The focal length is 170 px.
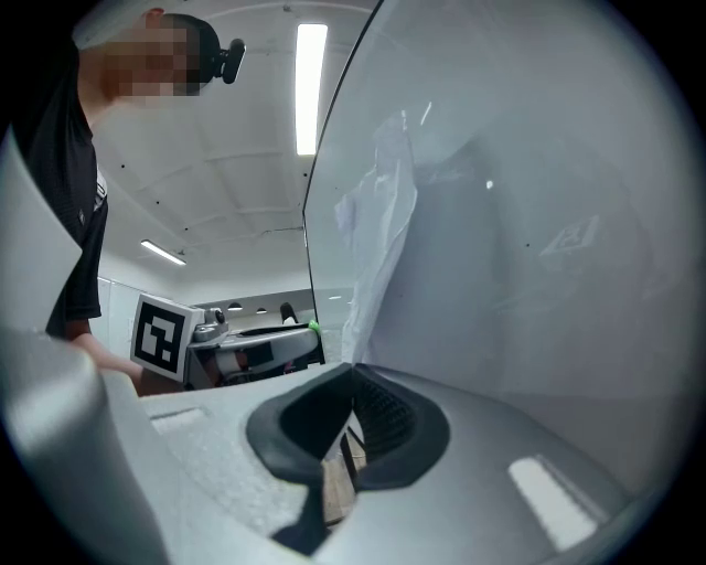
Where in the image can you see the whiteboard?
[531, 220]

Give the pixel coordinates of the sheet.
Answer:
(380, 232)

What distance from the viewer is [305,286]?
434.0 cm

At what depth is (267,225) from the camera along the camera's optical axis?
3748 millimetres

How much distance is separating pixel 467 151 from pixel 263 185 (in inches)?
138.57

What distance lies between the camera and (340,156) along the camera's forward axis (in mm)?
311

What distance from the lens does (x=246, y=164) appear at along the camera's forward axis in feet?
6.974

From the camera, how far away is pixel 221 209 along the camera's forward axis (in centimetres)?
279.2

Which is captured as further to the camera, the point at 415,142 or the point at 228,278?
the point at 228,278

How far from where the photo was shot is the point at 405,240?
15.5 centimetres

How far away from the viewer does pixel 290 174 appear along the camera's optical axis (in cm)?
255.5

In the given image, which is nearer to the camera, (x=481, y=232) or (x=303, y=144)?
(x=481, y=232)

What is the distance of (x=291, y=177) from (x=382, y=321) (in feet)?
10.731

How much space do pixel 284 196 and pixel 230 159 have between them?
4.097 ft

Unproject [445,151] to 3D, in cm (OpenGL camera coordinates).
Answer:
(7.9, 11.2, -11.2)

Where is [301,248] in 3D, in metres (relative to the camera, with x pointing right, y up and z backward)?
(-1.434, 0.875, -4.380)

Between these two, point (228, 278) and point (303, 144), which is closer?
point (303, 144)

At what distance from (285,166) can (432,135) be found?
3121 millimetres

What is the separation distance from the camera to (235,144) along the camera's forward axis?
172.2 cm
